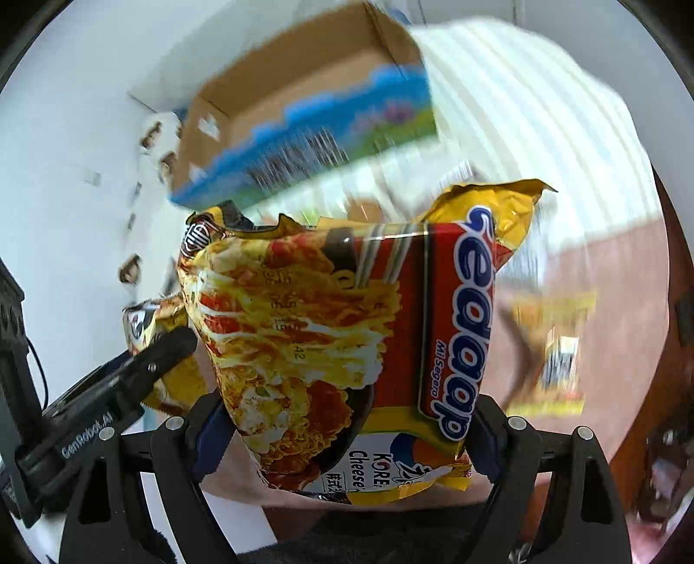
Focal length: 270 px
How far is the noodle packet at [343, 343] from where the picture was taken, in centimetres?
7 cm.

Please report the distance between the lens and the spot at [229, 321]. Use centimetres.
7 cm.

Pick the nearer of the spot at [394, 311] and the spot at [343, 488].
The spot at [394, 311].

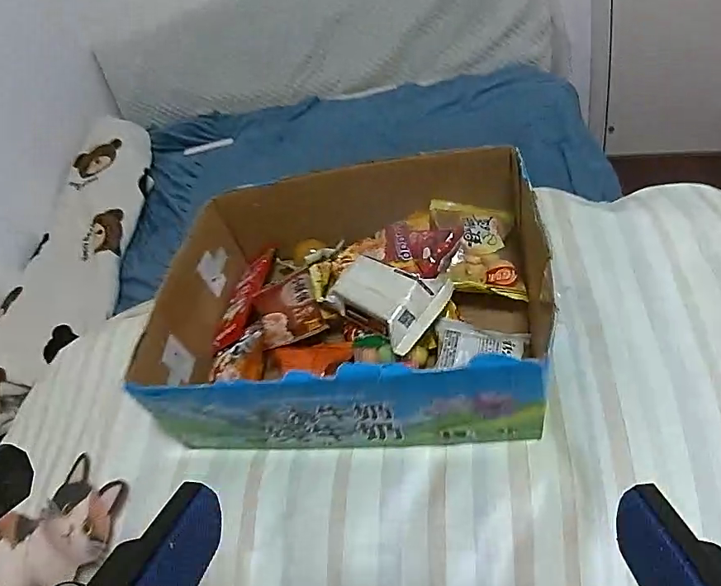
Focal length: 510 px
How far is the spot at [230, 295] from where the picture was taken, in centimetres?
62 cm.

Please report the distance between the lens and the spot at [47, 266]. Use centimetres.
130 cm.

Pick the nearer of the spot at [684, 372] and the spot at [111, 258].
The spot at [684, 372].

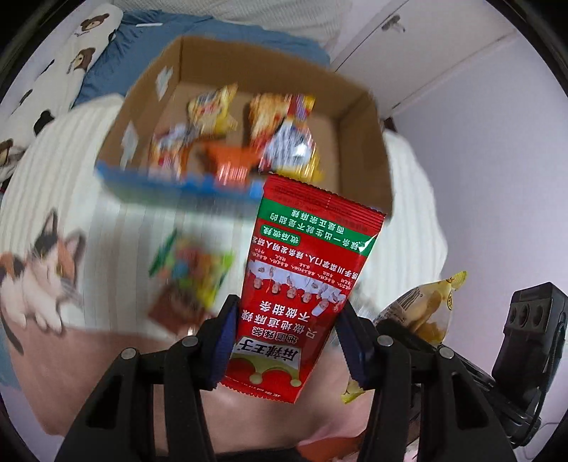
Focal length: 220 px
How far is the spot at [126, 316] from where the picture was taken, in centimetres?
21 cm.

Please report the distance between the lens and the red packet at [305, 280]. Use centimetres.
10 cm.

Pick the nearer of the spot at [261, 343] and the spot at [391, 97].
The spot at [261, 343].

